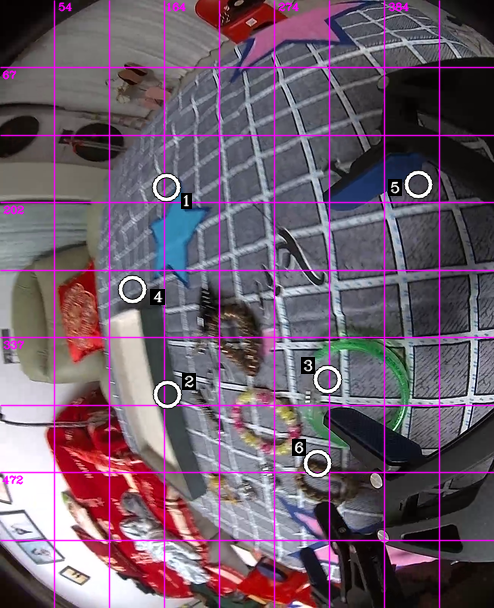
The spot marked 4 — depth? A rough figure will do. around 34 cm
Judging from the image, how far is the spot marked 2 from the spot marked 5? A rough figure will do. around 32 cm
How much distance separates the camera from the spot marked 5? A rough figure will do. around 10 cm
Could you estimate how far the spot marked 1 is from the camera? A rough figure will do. around 26 cm
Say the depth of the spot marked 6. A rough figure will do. around 16 cm
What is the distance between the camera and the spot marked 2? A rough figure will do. around 26 cm
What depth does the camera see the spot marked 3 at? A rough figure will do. around 15 cm
